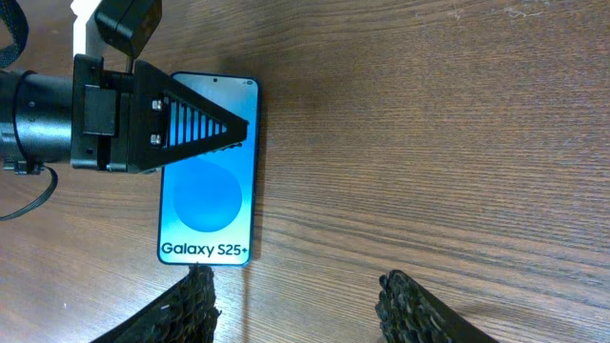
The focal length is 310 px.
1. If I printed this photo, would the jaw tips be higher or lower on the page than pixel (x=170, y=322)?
In the photo, the jaw tips appear higher than pixel (x=170, y=322).
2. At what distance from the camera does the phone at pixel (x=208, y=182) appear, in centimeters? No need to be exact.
Its depth is about 26 centimetres.
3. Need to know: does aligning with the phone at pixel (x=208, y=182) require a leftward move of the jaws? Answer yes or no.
yes
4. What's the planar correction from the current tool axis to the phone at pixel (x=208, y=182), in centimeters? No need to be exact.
Move the gripper 8 centimetres left and 5 centimetres down.
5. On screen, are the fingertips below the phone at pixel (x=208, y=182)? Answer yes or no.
Yes.
